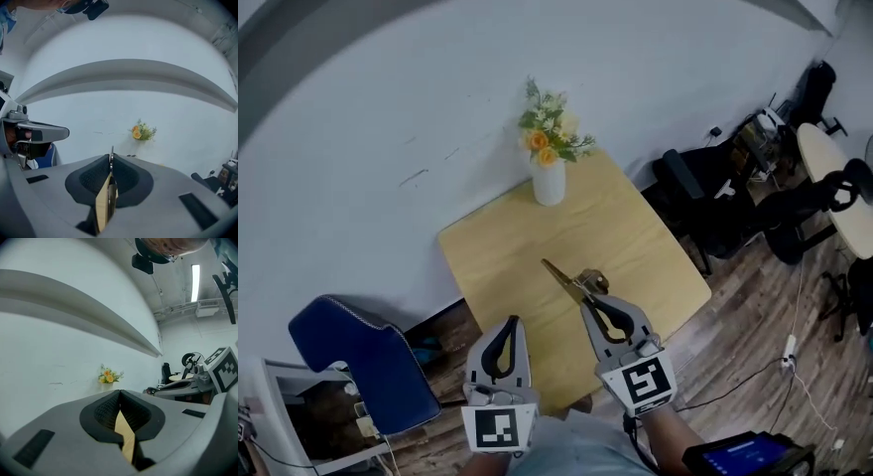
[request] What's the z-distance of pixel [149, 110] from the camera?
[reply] 53.1 centimeters
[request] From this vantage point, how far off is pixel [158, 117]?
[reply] 52.4 centimeters
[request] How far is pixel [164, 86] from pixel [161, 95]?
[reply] 10.0 centimeters
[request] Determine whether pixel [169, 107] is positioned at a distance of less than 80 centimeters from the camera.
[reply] yes
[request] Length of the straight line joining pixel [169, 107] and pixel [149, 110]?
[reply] 18.5 centimeters
